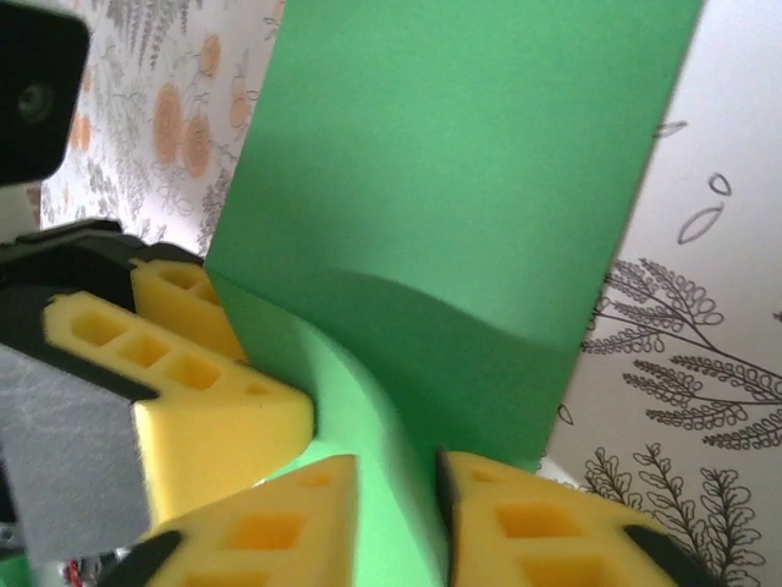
Operator: What planar move lines the claw up with the sheet at (464, 184), no forward motion? Use a full sentence.
Robot: Along its own axes, the gripper should go toward the sheet at (464, 184) by 0.6 in to the right and 1.9 in up.
Operator: How far ahead of the fingertips is the sheet at (464, 184), measured along the gripper's pointing direction? Use a full sentence.
Robot: Looking down the gripper's axis, the fingertips are behind the sheet at (464, 184) by 1.6 in.
